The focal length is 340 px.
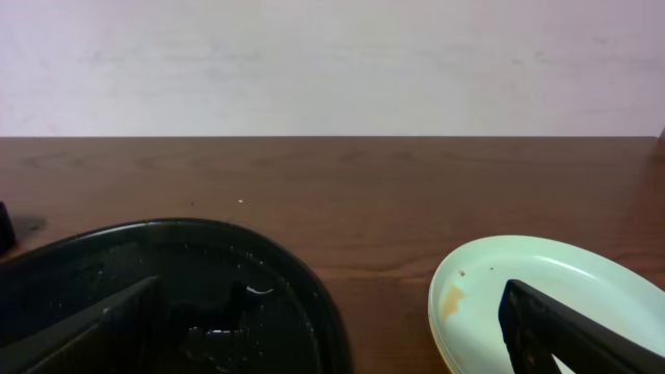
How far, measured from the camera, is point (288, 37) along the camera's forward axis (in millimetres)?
536

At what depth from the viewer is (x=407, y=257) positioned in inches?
13.65

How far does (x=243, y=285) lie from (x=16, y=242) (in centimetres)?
27.7

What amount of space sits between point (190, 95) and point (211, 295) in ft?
1.329

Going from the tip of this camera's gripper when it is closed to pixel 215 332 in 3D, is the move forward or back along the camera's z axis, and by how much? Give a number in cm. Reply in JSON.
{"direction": "forward", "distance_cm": 17.6}

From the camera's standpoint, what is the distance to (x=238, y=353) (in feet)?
0.836

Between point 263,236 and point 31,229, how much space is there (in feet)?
0.928

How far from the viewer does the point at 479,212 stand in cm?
41.4

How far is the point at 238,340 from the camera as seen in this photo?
10.44 inches

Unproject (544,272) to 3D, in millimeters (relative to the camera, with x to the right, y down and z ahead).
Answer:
(200, 81, 310)

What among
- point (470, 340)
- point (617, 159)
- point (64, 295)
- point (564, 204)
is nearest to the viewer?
point (470, 340)

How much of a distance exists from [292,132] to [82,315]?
56.3cm

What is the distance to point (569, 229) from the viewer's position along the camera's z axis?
384mm

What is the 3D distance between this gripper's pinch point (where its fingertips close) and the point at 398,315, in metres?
0.214

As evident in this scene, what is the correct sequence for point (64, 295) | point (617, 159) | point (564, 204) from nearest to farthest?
point (64, 295) < point (564, 204) < point (617, 159)

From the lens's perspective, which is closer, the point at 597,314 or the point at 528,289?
the point at 528,289

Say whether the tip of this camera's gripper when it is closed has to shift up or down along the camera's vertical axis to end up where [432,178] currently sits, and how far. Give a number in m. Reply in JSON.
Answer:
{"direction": "up", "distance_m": 0.046}

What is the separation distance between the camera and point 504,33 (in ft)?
1.779

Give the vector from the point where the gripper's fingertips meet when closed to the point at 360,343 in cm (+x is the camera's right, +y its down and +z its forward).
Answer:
(2.4, 8.9, 16.9)

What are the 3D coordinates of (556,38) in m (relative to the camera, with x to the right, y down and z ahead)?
(0.372, -0.240, 0.547)

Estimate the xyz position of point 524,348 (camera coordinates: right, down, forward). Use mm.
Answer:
(49, 41, 84)

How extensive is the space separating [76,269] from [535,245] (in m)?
0.445

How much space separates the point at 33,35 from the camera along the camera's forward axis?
0.545 m

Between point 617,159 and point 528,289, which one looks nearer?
point 528,289

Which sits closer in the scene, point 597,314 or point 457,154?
point 597,314

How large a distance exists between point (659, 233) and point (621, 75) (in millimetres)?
338

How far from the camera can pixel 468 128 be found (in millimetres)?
622
